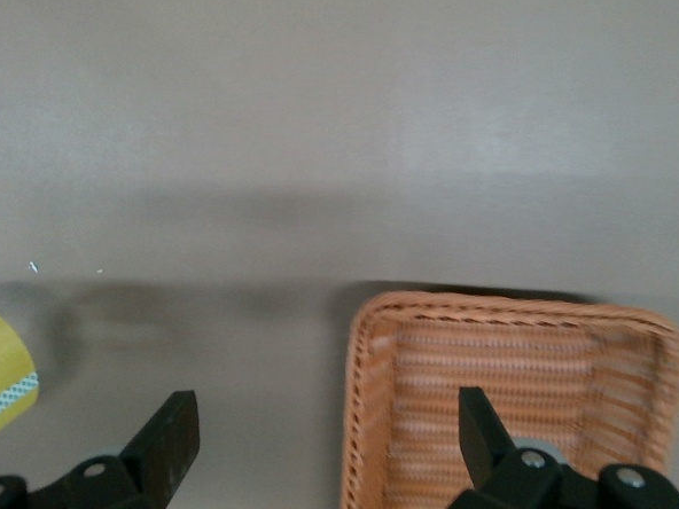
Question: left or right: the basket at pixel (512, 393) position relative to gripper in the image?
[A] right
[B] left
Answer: [A]

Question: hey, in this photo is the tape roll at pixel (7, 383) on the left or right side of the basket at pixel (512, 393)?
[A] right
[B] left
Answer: [B]

